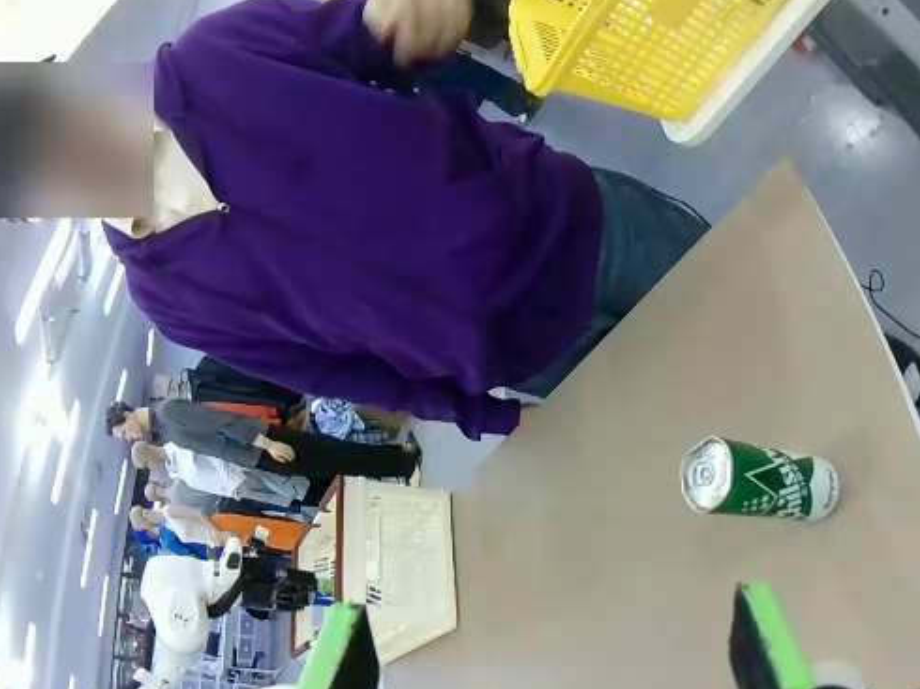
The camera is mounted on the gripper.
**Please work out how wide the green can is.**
around 1.8 inches

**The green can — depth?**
around 16.5 inches

